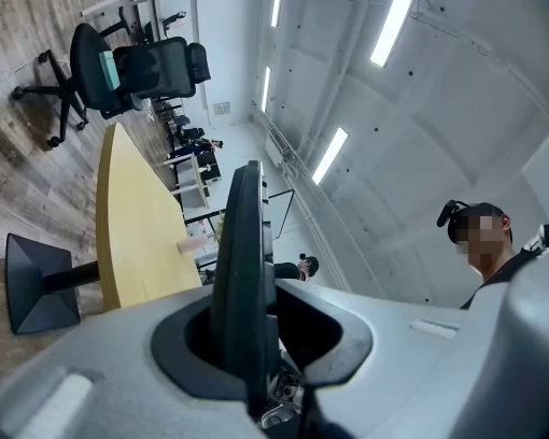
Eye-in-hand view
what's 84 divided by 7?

12

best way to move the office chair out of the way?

Roll it on its casters by the backrest

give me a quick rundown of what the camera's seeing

It's an office or workshop space seen sideways, with a light wood-topped table, black office chairs and long ceiling lights. A person wearing a dark cap with something strapped to it is on the right, and someone else is further back. Pale gray and black gripper parts fill the near edge of the view.

Does the desk at (134, 222) lie beyond 0.15 m of the camera? Return a boolean.

True

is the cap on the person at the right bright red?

No, it's dark, close to black

what is distance between the point at (241, 242) and the desk at (134, 222)
Use meters.

0.41

